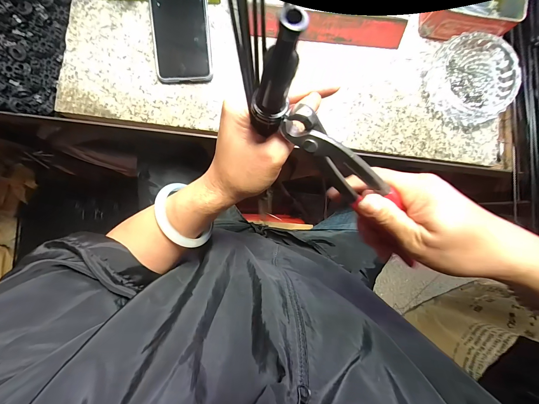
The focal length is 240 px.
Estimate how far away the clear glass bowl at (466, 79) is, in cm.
34.7
